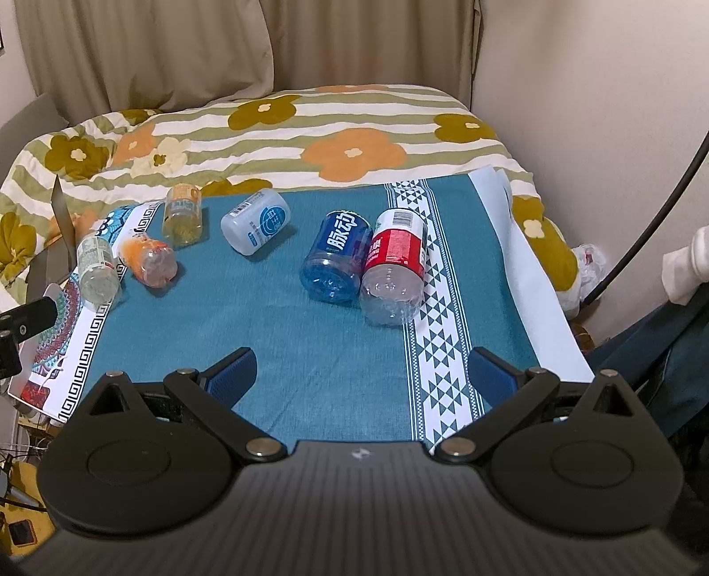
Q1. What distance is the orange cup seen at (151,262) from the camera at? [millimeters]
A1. About 349 mm.

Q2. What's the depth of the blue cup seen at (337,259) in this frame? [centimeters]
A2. That's 32.8 cm.

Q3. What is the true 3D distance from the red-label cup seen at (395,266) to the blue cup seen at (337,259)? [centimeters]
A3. Close to 5.7 cm.

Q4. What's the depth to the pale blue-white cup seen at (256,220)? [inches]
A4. Maybe 15.0 in.

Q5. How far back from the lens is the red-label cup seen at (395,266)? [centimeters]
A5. Estimated at 32.2 cm.

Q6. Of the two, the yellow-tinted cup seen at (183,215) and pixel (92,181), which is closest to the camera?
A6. The closer one is the yellow-tinted cup seen at (183,215).

